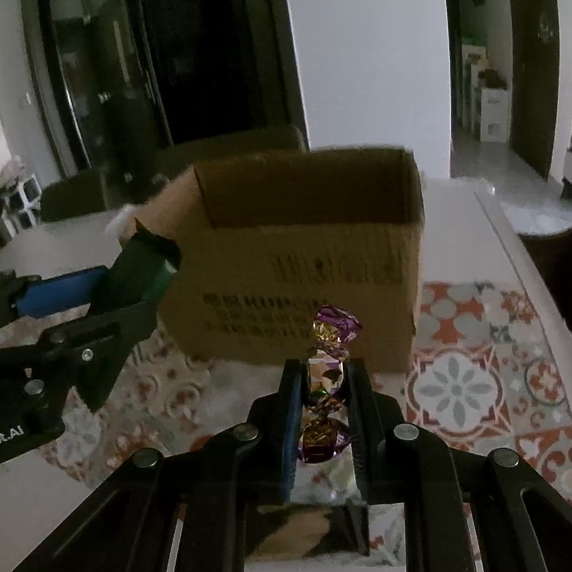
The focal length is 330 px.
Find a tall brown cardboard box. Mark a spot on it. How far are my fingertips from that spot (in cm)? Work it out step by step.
Where the fingertips would meet: at (327, 370), depth ≈ 12.9 cm
Tall brown cardboard box: at (279, 235), depth ≈ 19.7 cm
Forward = object depth - fingertip depth = 19.7 - 12.9 = 6.8 cm
Right of the fingertips ≈ -2.8 cm
Down from the fingertips ≈ -6.3 cm
Total distance = sqrt(forward^2 + right^2 + down^2) = sqrt(6.8^2 + (-2.8)^2 + (-6.3)^2) = 9.7 cm
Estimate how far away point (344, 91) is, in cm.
115.3
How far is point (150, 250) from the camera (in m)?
0.138
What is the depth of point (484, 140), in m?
2.938
